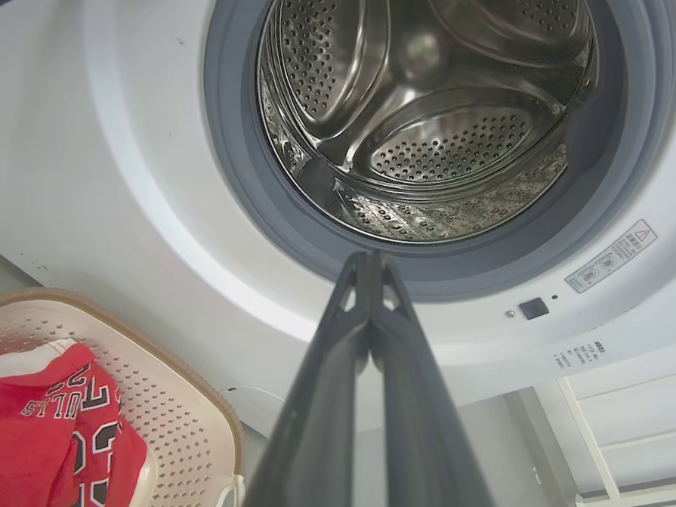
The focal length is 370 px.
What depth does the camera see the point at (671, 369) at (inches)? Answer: 62.2 in.
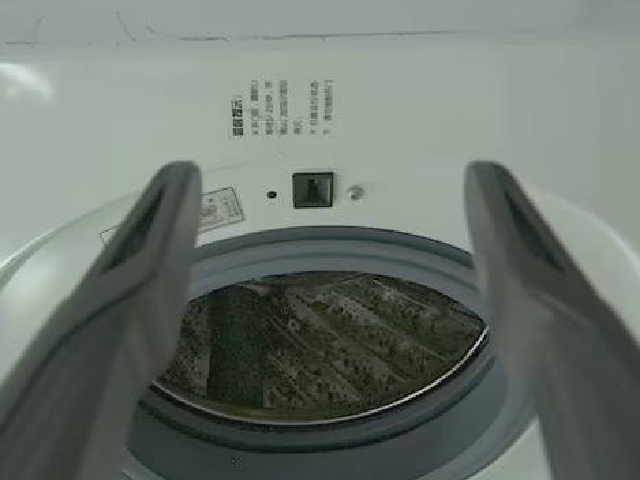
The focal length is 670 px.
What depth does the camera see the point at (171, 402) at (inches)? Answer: 24.8 in.
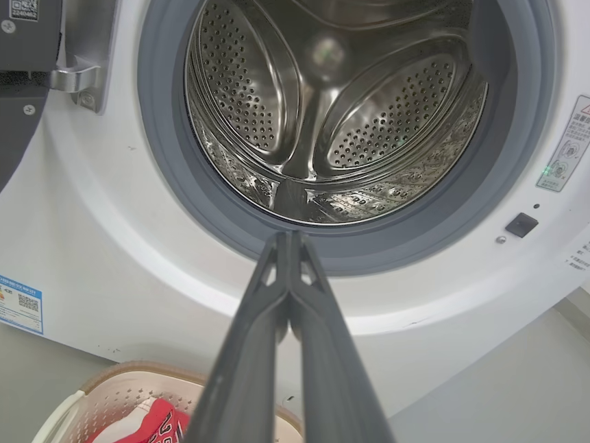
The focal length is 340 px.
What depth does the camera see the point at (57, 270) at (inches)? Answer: 15.8 in.
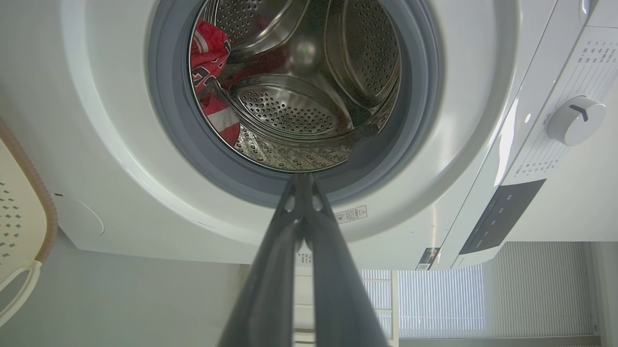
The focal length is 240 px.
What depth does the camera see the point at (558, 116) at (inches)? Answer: 10.7 in.
